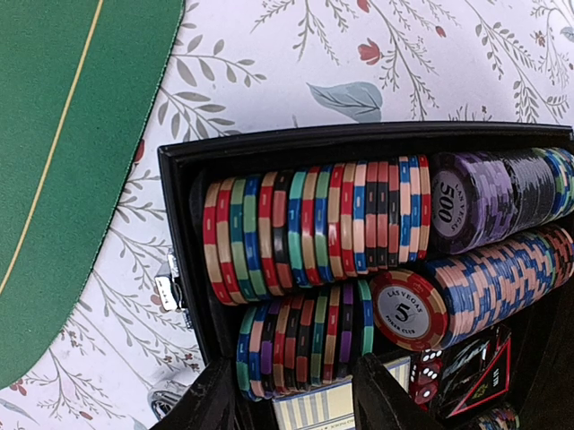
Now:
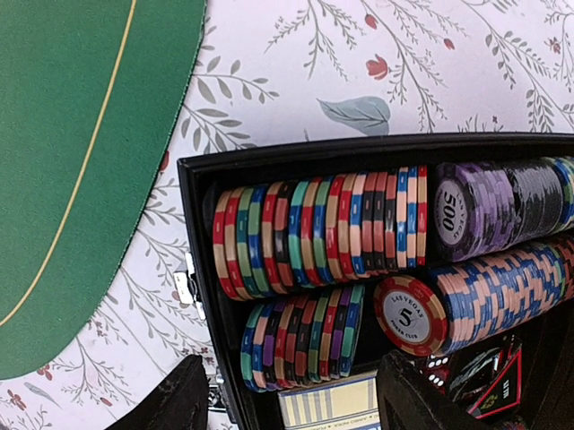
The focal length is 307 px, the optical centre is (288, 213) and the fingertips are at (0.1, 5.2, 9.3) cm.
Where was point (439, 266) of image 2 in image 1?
[435, 258]
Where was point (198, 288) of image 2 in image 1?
[183, 293]
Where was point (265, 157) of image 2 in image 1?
[257, 144]
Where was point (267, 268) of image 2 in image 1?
[266, 269]
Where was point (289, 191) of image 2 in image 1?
[286, 182]
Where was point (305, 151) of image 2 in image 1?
[301, 138]
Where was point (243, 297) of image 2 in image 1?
[237, 302]
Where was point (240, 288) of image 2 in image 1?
[235, 292]
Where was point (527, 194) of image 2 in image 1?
[524, 185]
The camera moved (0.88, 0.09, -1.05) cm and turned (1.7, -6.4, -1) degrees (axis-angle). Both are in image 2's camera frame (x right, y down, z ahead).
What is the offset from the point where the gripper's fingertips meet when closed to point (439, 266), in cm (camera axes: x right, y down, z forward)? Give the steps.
In image 1: (435, 258)
Lens distortion: large, but it mostly cancels out here
With the camera's turn undone = (435, 258) rotated by (-1.7, 6.4, 1) degrees = (480, 274)
Parallax in x = 480 - 439 = 41 px
Pixels from centre = 480 - 288 = 192 px
Depth = (focal length × move right - pixels from centre × move ahead) / parallax = (307 × 0.88 - 192 × (-1.05)) / 41 = (270.16 - (-201.6)) / 41 = 471.76 / 41 = 11.5 cm
Right of the camera ≈ 6.2 cm
Down from the camera ≈ 2.2 cm
Offset = (right, down, depth) - fingertips = (6.2, 2.2, 11.5) - (0.1, 5.2, 9.3) = (6.1, -3.0, 2.2) cm
Between the fingers? no
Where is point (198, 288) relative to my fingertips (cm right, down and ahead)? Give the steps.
In image 1: (183, 293)
Lens distortion: small
With the camera's turn undone = (183, 293) rotated by (-1.7, 6.4, 1) degrees = (218, 299)
Parallax in x = 218 - 198 = 20 px
Pixels from centre = 218 - 288 = -70 px
Depth = (focal length × move right - pixels from centre × move ahead) / parallax = (307 × 0.88 - (-70) × (-1.05)) / 20 = (270.16 - 73.5) / 20 = 196.66 / 20 = 9.8 cm
Right of the camera ≈ -3.0 cm
Down from the camera ≈ 2.5 cm
Offset = (right, down, depth) - fingertips = (-3.0, 2.5, 9.8) - (0.1, 5.2, 9.3) = (-3.1, -2.7, 0.5) cm
Between the fingers? no
